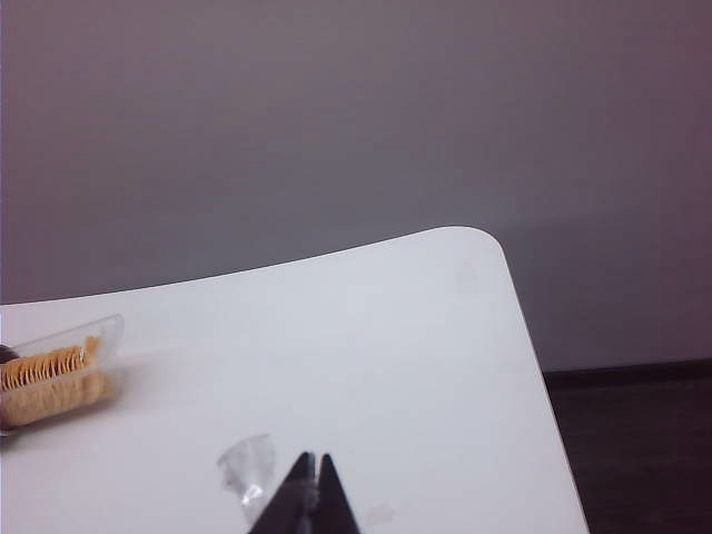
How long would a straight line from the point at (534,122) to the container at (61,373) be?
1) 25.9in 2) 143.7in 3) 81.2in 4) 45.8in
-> 1) 25.9in
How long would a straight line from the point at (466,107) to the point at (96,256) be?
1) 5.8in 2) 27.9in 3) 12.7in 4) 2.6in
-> 2) 27.9in
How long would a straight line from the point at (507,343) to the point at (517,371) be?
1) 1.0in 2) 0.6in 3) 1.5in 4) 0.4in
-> 1) 1.0in
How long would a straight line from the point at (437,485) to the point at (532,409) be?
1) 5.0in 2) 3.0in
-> 2) 3.0in
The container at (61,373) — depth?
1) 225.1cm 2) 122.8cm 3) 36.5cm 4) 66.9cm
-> 3) 36.5cm
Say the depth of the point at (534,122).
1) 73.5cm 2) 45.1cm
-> 1) 73.5cm
